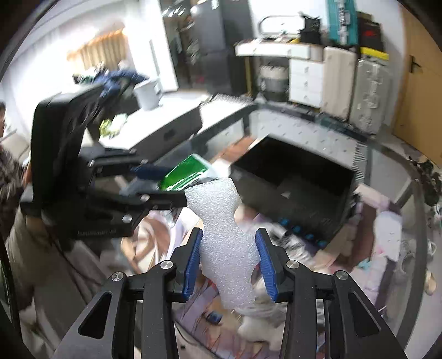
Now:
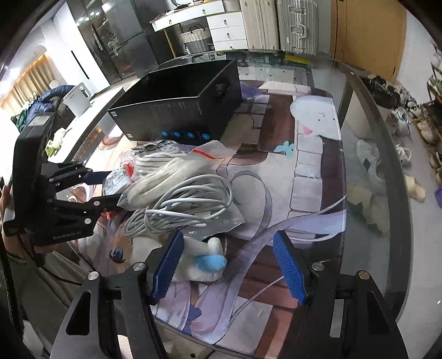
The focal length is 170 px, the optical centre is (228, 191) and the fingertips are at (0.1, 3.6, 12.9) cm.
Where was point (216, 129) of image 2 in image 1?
[329, 238]
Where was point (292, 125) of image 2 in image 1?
[372, 243]
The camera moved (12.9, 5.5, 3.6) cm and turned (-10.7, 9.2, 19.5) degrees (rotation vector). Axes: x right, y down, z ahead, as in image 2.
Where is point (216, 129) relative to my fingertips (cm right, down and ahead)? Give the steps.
Same point in image 1: (329, 238)
Lens distortion: too large to triangulate
Depth ≈ 18.8 cm
Right of the camera ≈ -1.5 cm
Down from the camera ≈ -7.1 cm
Offset = (right, down, depth) - fingertips = (-1.5, -7.1, 18.8) - (0.1, 3.6, 12.9) = (-1.6, -10.7, 5.9) cm
Between the fingers? no
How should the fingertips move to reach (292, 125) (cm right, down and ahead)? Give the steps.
Same point in image 1: (372, 243)
Lens distortion: too large to triangulate
Depth ≈ 20.0 cm
Right of the camera ≈ 8.4 cm
Down from the camera ≈ -8.6 cm
Offset = (right, down, depth) - fingertips = (8.4, -8.6, 20.0) - (0.1, 3.6, 12.9) = (8.3, -12.2, 7.1) cm
Between the fingers? no
